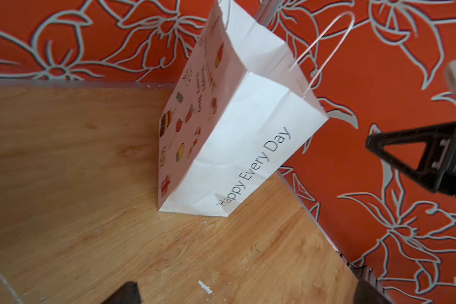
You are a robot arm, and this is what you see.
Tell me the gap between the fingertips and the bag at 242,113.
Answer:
19.5 centimetres
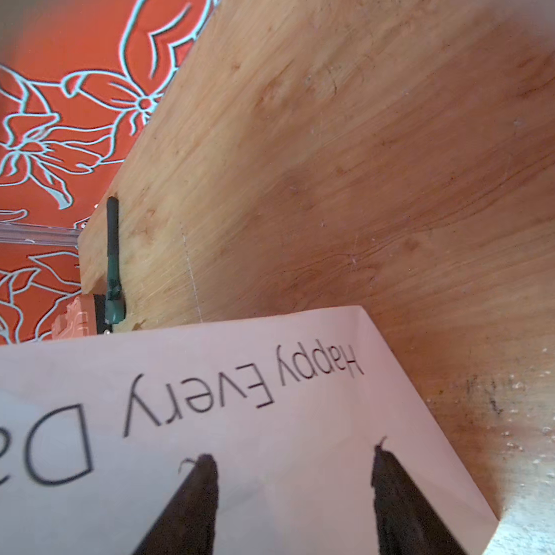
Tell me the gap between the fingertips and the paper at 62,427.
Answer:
7.3 centimetres
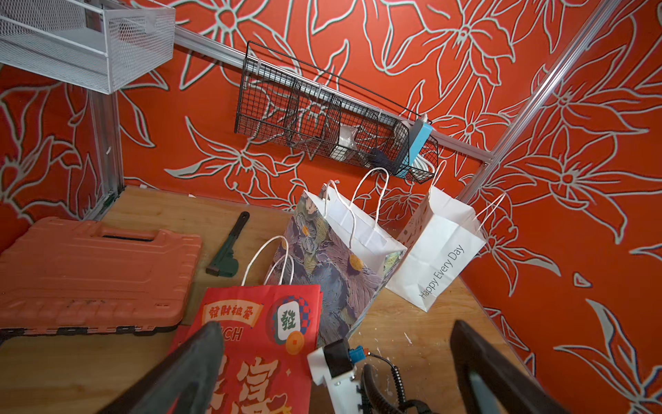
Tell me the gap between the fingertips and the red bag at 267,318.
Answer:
29.2 centimetres
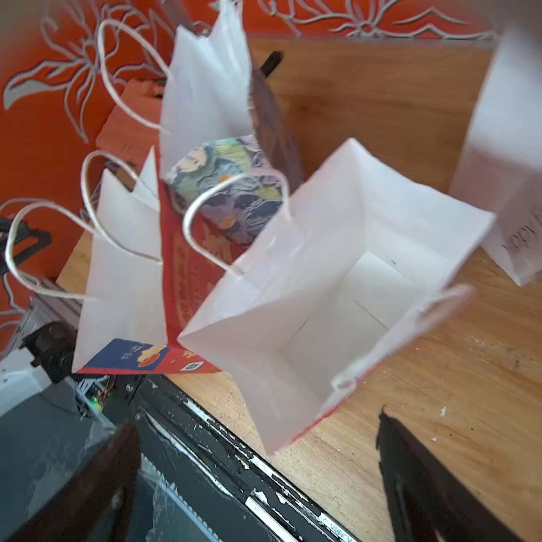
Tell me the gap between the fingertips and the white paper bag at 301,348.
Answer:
39.4 centimetres
